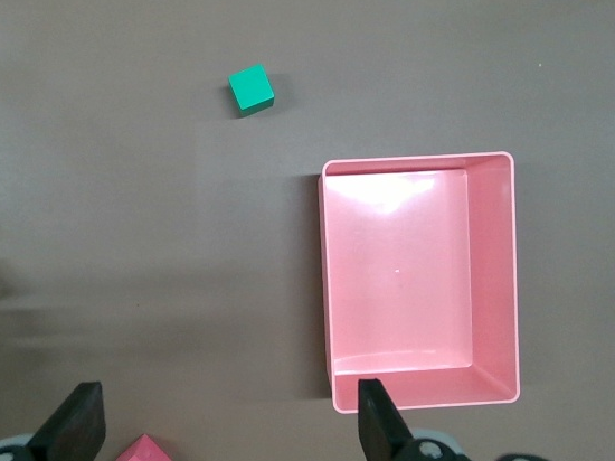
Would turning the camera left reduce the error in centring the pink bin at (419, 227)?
no
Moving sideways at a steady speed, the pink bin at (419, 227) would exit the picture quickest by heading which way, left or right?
right
